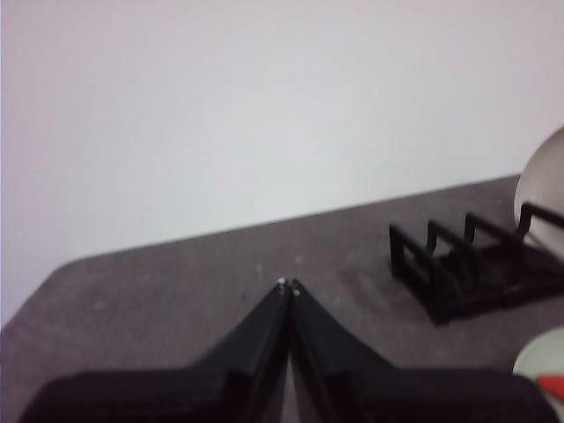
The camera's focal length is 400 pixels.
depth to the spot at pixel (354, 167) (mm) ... 824
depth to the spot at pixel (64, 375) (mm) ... 454
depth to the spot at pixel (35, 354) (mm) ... 501
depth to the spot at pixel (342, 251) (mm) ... 651
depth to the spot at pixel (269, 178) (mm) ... 798
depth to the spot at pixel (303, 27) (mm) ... 720
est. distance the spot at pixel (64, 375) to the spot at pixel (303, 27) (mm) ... 644
